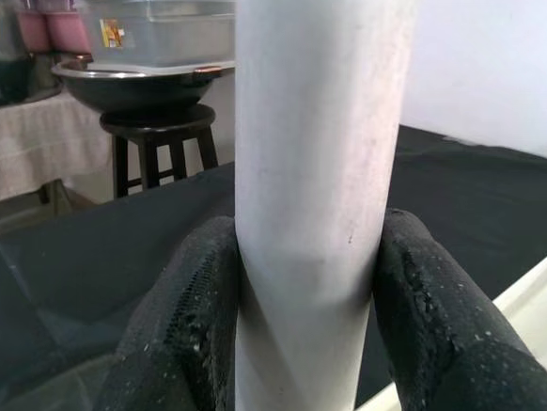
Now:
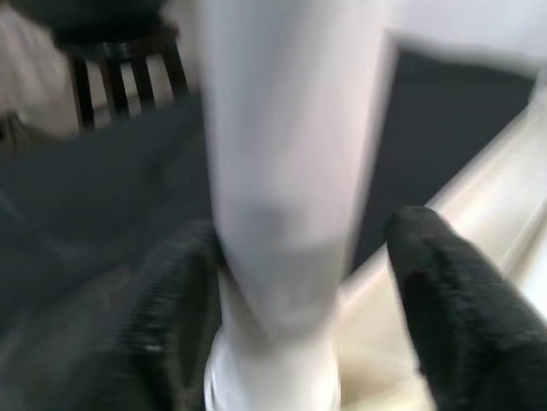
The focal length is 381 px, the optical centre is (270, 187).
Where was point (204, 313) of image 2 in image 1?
on the gripper
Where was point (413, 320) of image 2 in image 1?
on the gripper
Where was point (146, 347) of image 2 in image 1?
on the gripper
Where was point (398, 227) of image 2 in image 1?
on the gripper
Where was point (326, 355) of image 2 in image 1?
out of view
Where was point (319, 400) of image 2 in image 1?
out of view
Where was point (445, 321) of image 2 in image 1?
on the gripper
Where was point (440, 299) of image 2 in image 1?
on the gripper
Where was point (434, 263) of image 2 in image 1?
on the gripper
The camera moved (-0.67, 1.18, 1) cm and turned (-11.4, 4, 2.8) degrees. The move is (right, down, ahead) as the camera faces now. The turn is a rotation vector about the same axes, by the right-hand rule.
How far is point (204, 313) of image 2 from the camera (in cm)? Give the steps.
Same point in image 1: it moves with the camera, so can't triangulate
Depth ≈ 8.2 cm
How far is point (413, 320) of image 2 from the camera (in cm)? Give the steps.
Same point in image 1: it moves with the camera, so can't triangulate
Depth ≈ 7.6 cm
